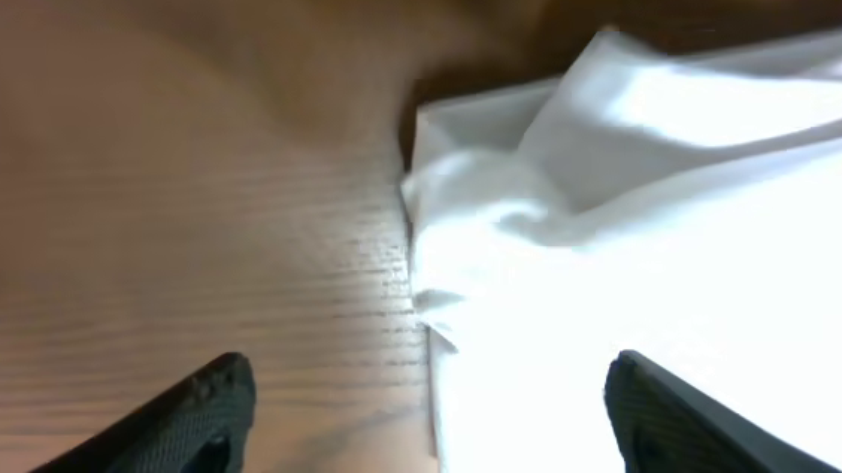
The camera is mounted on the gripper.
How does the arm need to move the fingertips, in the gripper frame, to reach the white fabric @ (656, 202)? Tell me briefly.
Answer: Should be 75 millimeters right, 3 millimeters up and 73 millimeters forward.
